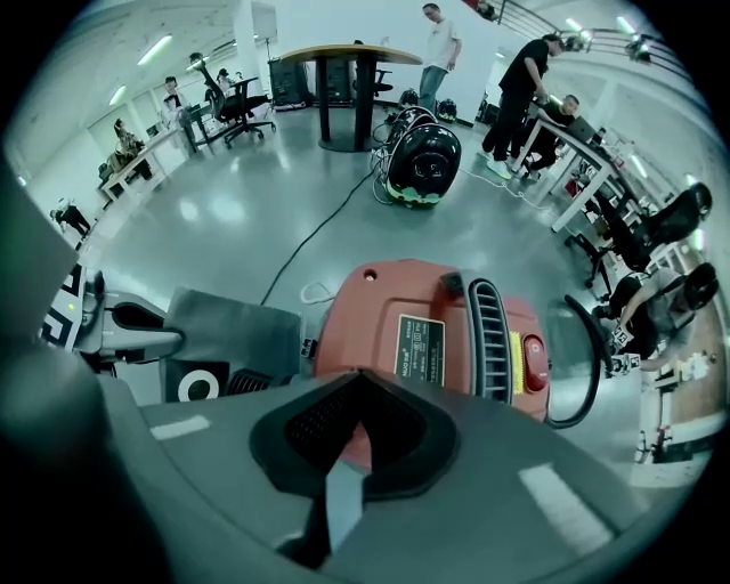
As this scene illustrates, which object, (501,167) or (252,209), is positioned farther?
(501,167)

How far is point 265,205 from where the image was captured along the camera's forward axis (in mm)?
820

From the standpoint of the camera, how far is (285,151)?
1.175 metres

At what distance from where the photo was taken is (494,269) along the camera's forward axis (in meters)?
0.693

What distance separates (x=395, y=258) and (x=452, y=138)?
1.761 ft

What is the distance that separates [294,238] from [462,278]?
727mm

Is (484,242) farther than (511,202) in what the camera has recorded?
No

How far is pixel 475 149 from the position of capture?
155.1cm

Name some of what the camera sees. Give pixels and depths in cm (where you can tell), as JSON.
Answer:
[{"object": "round table", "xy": [337, 56]}, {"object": "black round machine", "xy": [424, 159], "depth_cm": 56.7}]

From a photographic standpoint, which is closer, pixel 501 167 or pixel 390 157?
pixel 390 157

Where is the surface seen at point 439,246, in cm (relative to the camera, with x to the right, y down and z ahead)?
(34.7, -17.8, 72.8)

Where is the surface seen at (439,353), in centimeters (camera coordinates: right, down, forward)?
(5.9, 5.1, 12.0)

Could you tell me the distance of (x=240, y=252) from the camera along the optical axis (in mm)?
672

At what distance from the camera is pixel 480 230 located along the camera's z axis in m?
0.807

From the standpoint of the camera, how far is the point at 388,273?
5.66 inches

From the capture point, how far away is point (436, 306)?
0.134 m

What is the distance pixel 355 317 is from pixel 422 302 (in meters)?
0.055

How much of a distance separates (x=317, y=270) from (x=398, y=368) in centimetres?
57.6
